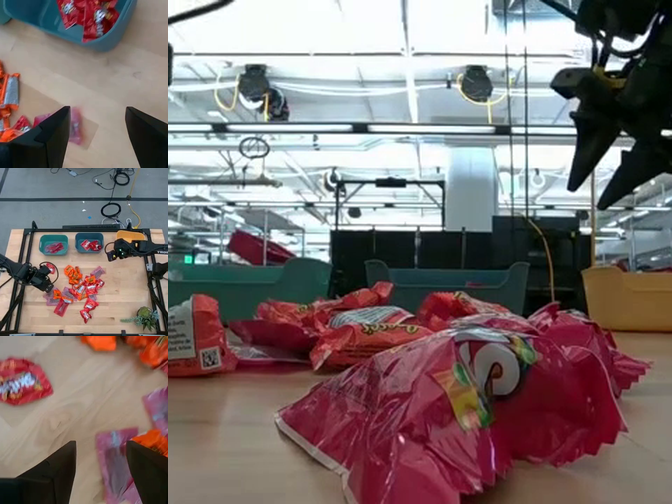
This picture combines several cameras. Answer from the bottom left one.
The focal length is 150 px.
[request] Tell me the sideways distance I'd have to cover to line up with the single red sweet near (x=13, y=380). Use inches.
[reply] Left: 3.8 in
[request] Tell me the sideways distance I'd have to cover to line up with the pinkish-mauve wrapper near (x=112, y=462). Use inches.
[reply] Right: 1.0 in
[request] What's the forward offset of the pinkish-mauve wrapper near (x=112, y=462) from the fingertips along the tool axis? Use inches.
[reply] 3.2 in
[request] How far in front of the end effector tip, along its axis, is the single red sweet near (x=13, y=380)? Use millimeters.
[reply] 84 mm
